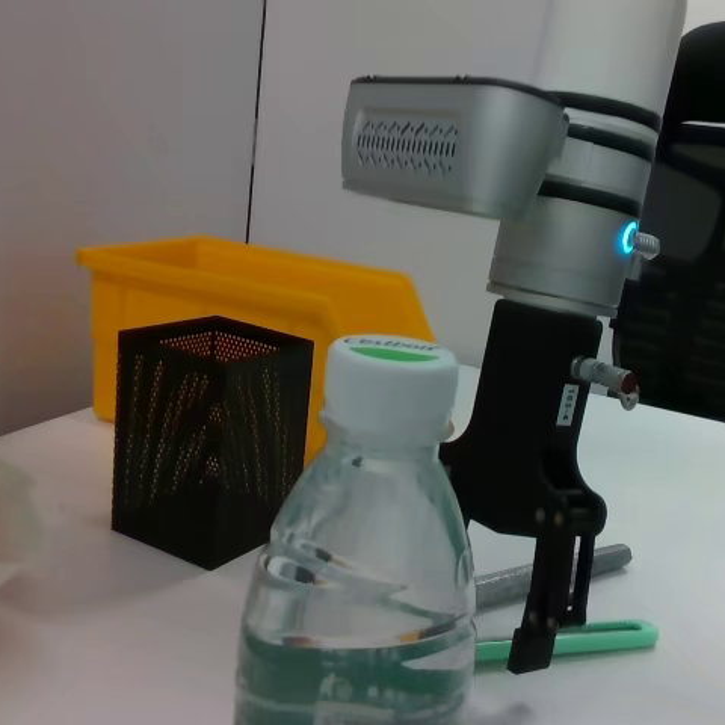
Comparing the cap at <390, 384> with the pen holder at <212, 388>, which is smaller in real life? cap
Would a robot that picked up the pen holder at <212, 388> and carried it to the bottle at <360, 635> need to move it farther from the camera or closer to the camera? closer
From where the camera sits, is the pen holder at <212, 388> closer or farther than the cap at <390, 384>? farther
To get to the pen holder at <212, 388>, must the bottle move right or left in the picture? left
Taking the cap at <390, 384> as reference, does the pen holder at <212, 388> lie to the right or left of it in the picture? left
